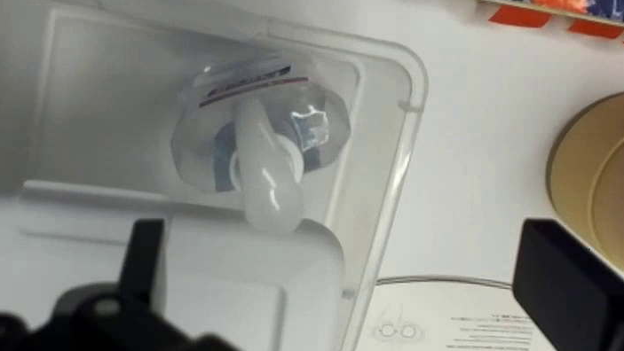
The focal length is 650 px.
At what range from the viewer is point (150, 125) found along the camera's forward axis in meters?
0.37

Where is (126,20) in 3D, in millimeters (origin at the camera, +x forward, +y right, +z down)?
(347, -102, -85)

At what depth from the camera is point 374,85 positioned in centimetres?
37.9

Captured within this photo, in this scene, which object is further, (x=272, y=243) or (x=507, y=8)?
(x=507, y=8)

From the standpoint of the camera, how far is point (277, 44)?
36.5cm

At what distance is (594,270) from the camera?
0.14 metres

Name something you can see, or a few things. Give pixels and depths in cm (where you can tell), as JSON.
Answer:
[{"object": "clear box", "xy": [105, 102]}, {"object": "hand sanitizer", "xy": [262, 146], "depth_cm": 21.9}]

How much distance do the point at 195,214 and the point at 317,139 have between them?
0.210ft

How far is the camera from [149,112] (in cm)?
36.4

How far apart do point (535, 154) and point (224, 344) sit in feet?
1.13

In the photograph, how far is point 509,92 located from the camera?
392 millimetres

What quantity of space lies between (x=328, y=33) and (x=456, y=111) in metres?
0.09

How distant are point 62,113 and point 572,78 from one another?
29.1 centimetres

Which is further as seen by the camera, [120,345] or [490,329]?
[490,329]

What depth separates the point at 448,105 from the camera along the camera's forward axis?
0.39 m

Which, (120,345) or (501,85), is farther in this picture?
(501,85)

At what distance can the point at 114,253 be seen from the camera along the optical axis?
24.1 cm

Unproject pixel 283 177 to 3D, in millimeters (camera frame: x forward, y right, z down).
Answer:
(226, -10, 1)
